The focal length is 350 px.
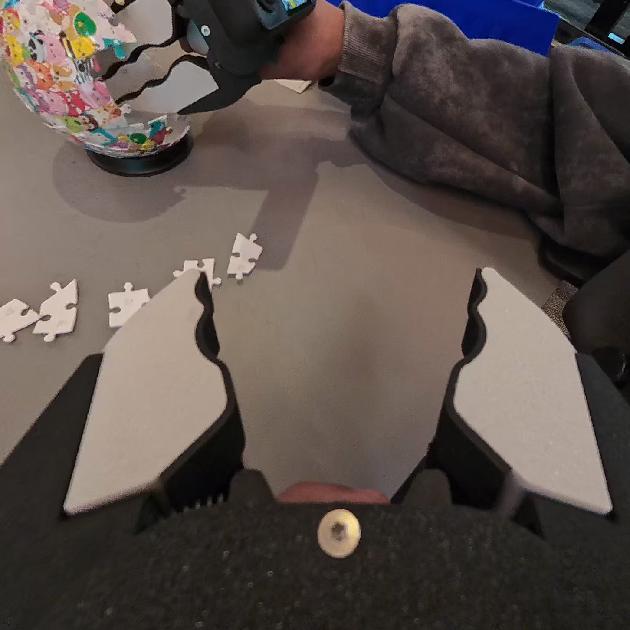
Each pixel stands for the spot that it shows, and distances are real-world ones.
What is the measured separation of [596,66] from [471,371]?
1.165 feet

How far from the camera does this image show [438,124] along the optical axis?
30.0cm

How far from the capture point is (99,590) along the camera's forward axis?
0.05m

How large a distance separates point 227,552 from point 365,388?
0.697 ft

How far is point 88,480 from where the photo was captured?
6.5 centimetres

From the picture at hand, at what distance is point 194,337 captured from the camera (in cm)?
9.3

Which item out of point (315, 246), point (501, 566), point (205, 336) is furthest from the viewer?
point (315, 246)

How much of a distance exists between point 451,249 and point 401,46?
0.588ft

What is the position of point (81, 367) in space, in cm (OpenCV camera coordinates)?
(-5.3, 1.1, 8.7)

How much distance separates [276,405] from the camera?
0.813 ft

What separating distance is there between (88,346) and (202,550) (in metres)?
0.25

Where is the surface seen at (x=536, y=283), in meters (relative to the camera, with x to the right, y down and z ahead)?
(0.208, -0.031, 0.306)

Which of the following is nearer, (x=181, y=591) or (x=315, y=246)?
(x=181, y=591)

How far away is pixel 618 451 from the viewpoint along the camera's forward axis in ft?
0.20

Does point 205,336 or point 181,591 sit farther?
point 205,336

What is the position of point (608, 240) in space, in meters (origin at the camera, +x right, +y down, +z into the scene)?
(0.261, -0.067, 0.283)

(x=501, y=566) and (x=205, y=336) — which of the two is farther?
(x=205, y=336)

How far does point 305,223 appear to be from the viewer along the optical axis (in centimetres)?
31.5

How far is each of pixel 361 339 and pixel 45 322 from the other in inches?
8.71

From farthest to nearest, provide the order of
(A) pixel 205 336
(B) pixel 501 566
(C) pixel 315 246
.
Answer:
(C) pixel 315 246
(A) pixel 205 336
(B) pixel 501 566

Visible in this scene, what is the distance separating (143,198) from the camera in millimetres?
312

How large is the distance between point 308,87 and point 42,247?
1.046ft

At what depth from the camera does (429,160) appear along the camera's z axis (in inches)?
12.41
